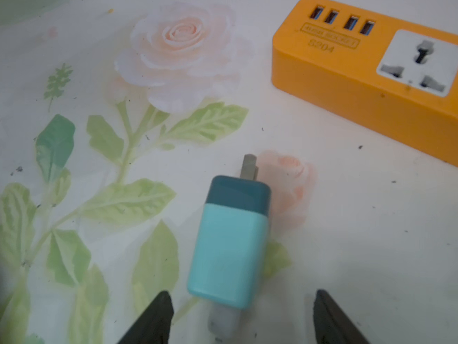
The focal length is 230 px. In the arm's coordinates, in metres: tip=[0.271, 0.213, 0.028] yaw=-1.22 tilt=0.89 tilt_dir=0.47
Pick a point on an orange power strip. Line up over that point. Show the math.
Orange power strip: pixel (420, 121)
Going straight down, the gripper lands at: (243, 300)
Gap right in the image: about 0.090 m
Gap up in the image: about 0.078 m
Image right, in the arm's axes = (cos(yaw), sin(yaw)) = (cos(-1.22), sin(-1.22)) = (0.344, -0.939)
Image up, in the arm's axes = (-sin(yaw), cos(yaw)) = (0.939, 0.344)
Move = gap right * image right + gap up * image up = 0.090 * (0.344, -0.939) + 0.078 * (0.939, 0.344) = (0.104, -0.058) m
New position = tip + move = (0.271, 0.213) + (0.104, -0.058) = (0.375, 0.155) m
Distance to move = sqrt(0.104^2 + (-0.058)^2) = 0.119 m
Already lined up (within 0.02 m)? 0.119 >= 0.02, so no
